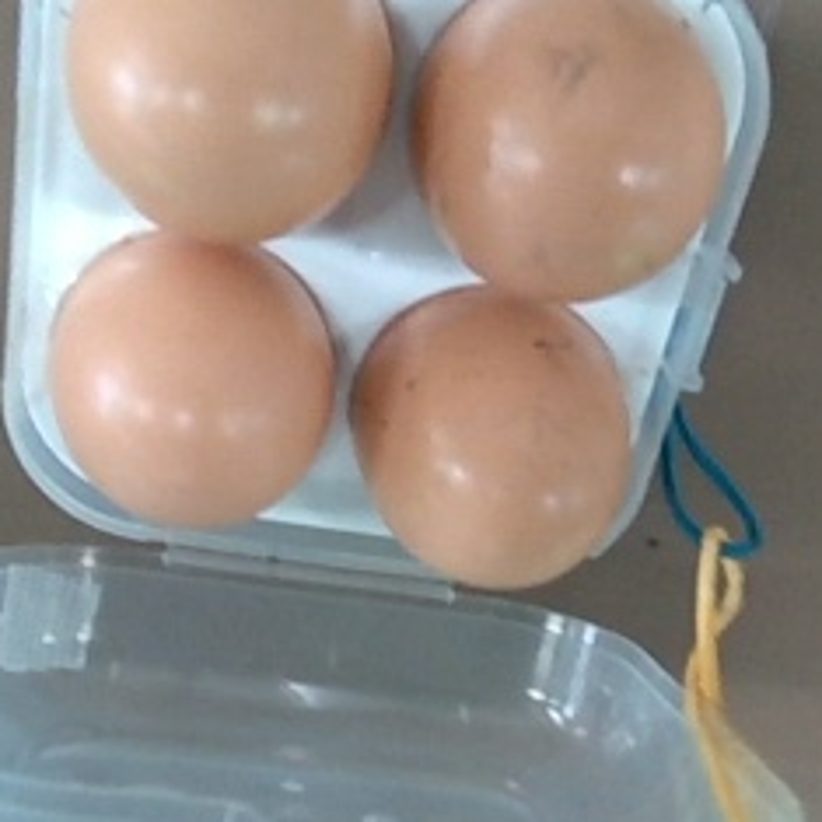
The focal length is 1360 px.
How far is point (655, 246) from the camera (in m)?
0.17
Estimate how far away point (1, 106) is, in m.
0.21
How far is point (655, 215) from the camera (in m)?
0.17
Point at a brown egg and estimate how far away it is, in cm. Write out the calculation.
Position in the image: (229, 61)
Opposite edges: (68, 34), (390, 99)
Apparent span = sqrt((390 - 68)**2 + (99 - 34)**2) = 328 px
Actual span ~ 4.0 cm
Depth = focal length * actual span / apparent span = 1360 * 4.0 / 328 = 16.6 cm
